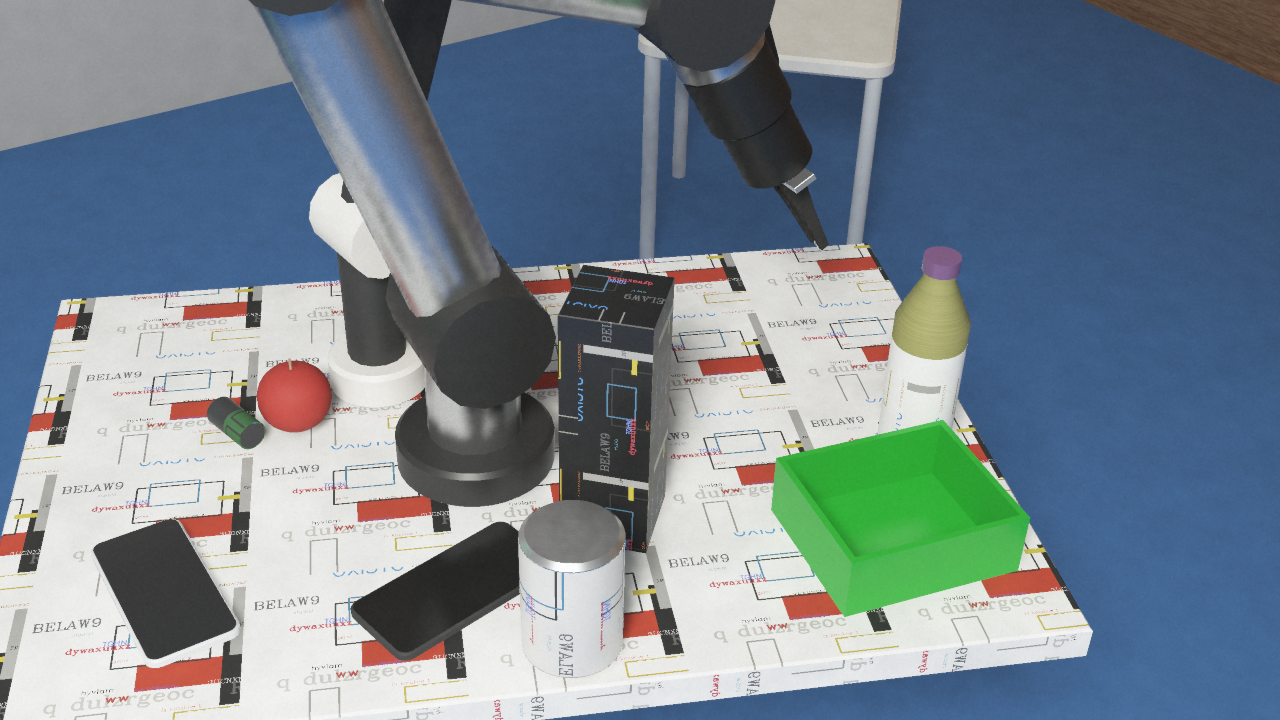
[INFO] the battery at column 236, row 422 z distance from camera (feet): 4.2
[INFO] viewer distance to the bin at column 894, row 511 (feet): 4.0
[INFO] distance from camera to the can at column 571, row 588 (feet): 3.3
[INFO] range to the phone at column 443, row 593 (feet): 3.7
[INFO] range to the point at column 552, row 334 (feet): 3.8
[INFO] the point at column 155, row 282 depth from viewpoint (feet): 9.0
[INFO] measured depth of the point at column 736, row 31 (feet): 3.7
